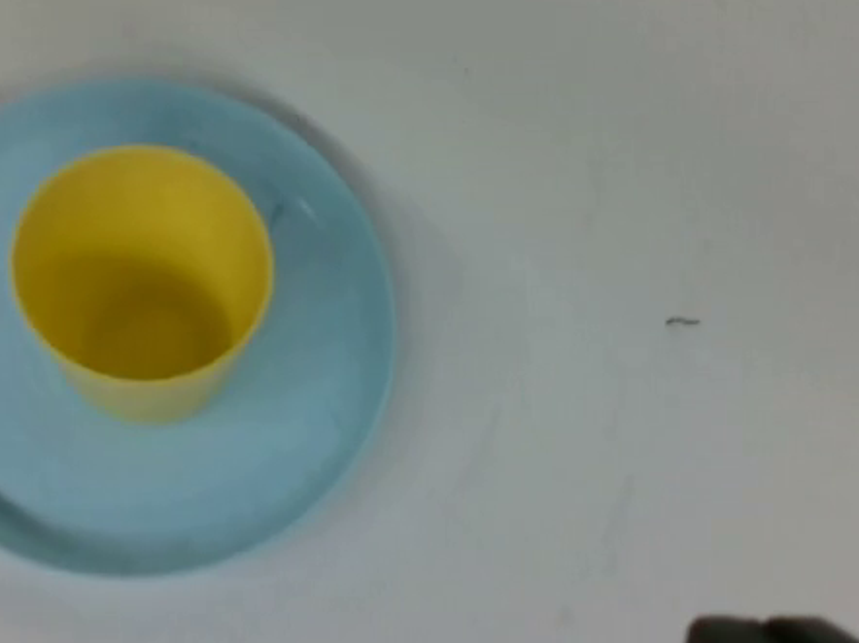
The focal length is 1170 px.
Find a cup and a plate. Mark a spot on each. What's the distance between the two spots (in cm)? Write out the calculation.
Cup: pixel (140, 265), depth ≈ 43.6 cm
Plate: pixel (63, 484), depth ≈ 42.3 cm
Offset in the image plane ≈ 8.5 cm
Depth offset = 43.6 − 42.3 = 1.3 cm
Total distance = √(offset in the image plane² + depth offset²) = √(8.5² + 1.3²) = 8.6 cm
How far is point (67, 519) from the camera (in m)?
0.420
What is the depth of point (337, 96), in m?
0.477
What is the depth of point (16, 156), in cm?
45.3
